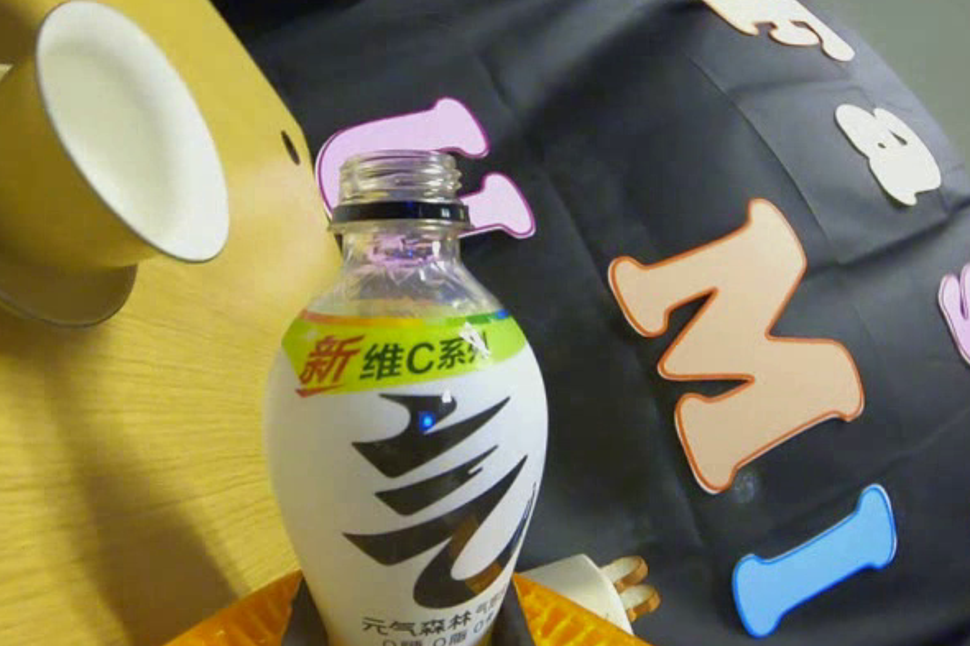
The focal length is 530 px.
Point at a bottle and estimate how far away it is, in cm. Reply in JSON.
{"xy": [401, 378], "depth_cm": 8.6}
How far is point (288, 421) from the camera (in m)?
0.092
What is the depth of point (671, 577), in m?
0.578
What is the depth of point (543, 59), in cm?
70.6
